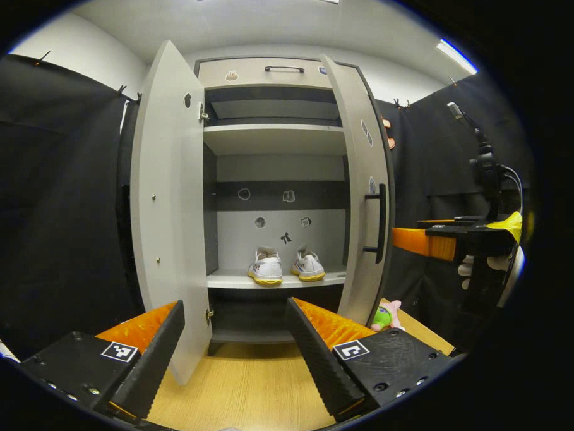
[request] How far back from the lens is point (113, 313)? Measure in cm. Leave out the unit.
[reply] 59.9
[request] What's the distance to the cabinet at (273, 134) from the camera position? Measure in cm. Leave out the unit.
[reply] 49.8
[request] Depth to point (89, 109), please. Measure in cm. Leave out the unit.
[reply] 43.6
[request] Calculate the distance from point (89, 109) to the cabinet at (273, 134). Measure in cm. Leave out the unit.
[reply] 85.4
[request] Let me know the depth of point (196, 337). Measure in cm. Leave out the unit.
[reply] 34.5
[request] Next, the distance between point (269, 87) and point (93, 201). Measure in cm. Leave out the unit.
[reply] 86.2
